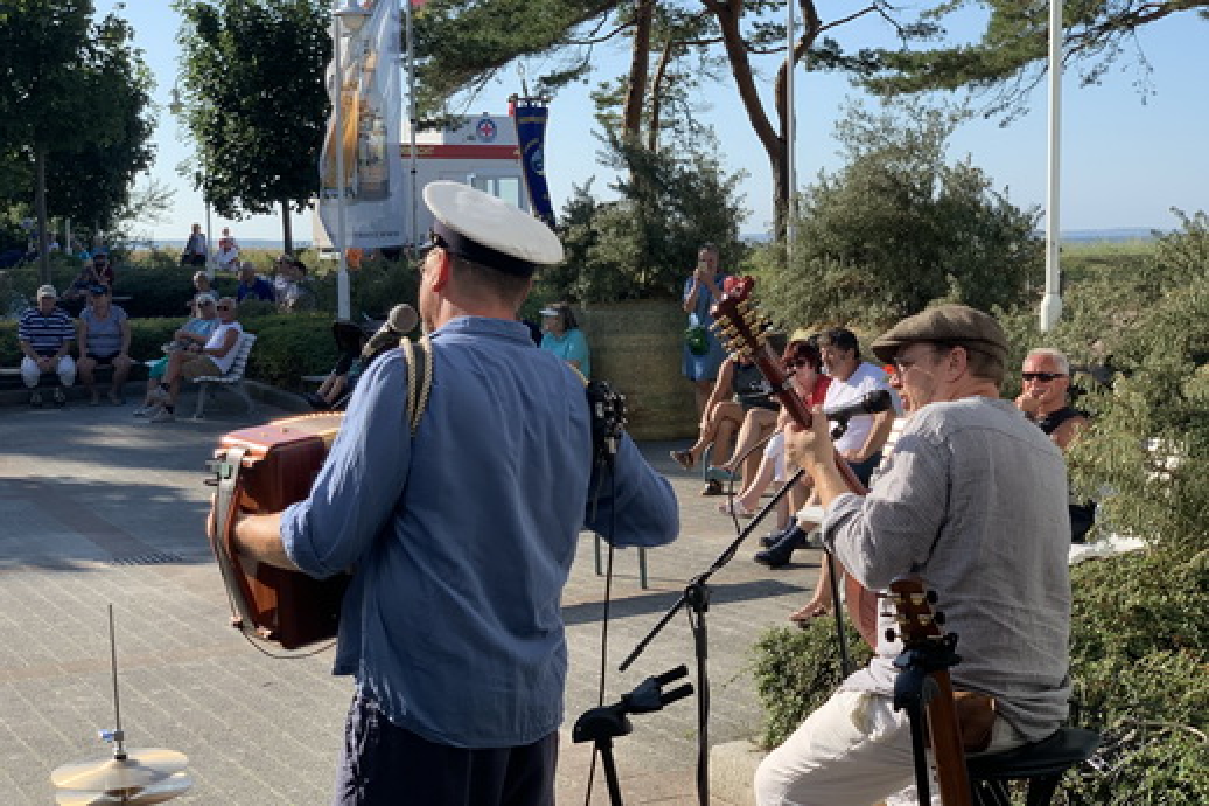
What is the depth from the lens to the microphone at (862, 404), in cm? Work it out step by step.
Edges: (825, 415), (892, 398)
True size across the line of sight ≈ 17.3 cm
Apparent size = sqrt((892 - 825)^2 + (415 - 398)^2) = 69 px
Focal length ≈ 1670 px
Distance from the camera = focal length * true size / apparent size = 1670 * 17.3 / 69 = 418.7 cm
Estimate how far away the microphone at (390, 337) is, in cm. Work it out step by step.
Edges: (411, 305), (365, 364)
True size across the line of sight ≈ 15.9 cm
Apparent size = sqrt((411 - 365)^2 + (364 - 305)^2) = 75 px
Distance from the camera = focal length * true size / apparent size = 1670 * 15.9 / 75 = 354.0 cm
